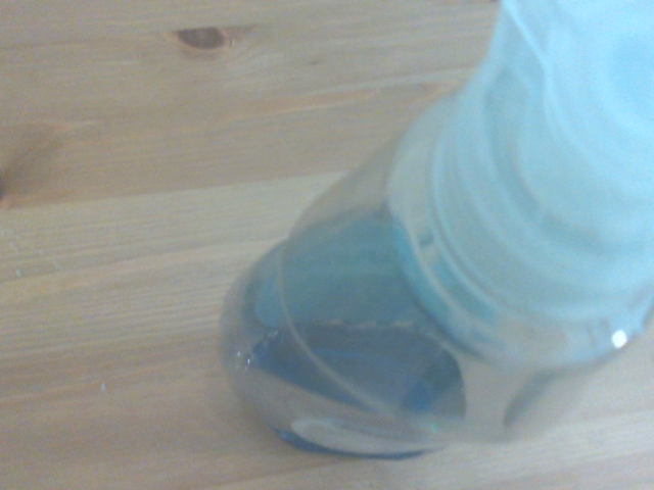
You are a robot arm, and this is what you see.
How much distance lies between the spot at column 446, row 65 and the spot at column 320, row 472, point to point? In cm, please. 22.7
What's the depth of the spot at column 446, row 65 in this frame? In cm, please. 34.9
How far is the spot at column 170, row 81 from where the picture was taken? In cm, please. 33.2
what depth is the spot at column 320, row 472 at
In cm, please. 27.7
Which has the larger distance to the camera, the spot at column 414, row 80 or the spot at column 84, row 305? spot at column 414, row 80
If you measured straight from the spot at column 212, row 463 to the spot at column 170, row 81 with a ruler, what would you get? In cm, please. 19.7
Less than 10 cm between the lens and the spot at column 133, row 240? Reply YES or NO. NO
